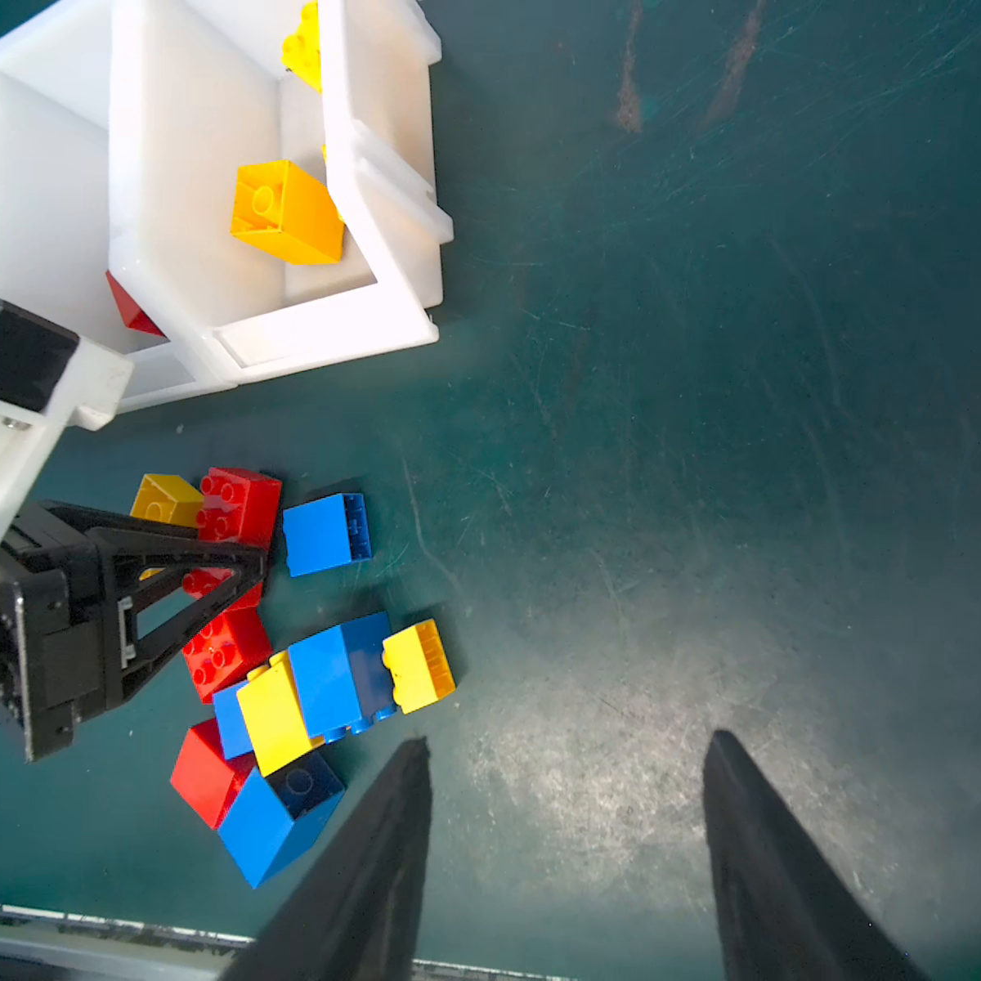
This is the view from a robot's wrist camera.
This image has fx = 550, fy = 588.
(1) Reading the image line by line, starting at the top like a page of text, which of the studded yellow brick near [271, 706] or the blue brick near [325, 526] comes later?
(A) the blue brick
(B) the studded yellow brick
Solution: B
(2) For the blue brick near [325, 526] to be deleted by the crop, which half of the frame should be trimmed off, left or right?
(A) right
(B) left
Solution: B
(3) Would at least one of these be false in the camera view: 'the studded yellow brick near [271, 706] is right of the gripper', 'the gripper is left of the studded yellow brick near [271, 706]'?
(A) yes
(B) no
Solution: A
